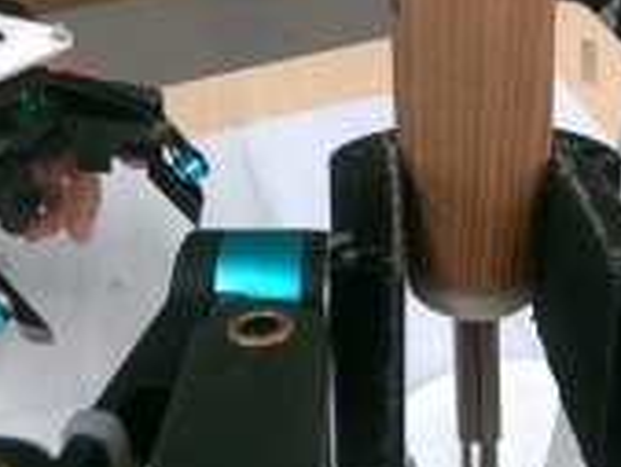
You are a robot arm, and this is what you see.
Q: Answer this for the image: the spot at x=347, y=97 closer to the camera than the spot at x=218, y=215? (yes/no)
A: No.
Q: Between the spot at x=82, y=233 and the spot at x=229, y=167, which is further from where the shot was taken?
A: Probably the spot at x=229, y=167.
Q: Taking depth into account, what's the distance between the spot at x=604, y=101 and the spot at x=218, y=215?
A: I get 12.5 in.
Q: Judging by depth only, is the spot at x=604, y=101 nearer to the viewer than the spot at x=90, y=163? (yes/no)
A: No.
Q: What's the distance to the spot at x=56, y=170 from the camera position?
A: The depth is 17.1 in.
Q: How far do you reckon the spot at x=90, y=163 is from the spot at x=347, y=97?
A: About 11.6 in.
